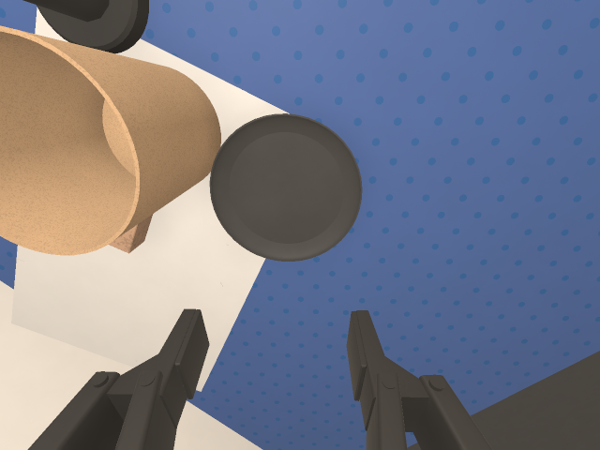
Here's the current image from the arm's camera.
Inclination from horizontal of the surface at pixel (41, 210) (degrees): 90°
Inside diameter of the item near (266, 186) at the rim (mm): 153 mm
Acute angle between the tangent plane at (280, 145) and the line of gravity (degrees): 90°
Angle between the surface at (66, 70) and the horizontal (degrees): 90°
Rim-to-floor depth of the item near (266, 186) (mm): 10 mm
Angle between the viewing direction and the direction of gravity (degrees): 23°
